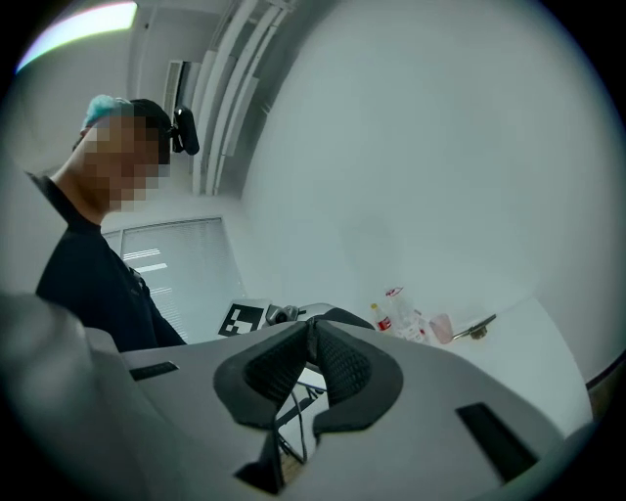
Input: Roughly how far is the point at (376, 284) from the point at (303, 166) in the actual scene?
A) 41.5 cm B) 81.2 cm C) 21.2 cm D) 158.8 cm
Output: B
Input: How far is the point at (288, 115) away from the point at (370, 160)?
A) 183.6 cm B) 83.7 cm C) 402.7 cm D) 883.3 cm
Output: B
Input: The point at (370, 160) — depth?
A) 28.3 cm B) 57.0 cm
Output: B
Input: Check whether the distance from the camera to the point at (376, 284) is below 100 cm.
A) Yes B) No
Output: A
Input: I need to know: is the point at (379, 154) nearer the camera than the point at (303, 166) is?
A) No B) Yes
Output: B
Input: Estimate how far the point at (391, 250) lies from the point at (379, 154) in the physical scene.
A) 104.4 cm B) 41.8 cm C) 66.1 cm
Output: B
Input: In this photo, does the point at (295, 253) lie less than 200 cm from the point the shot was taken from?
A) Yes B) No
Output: A
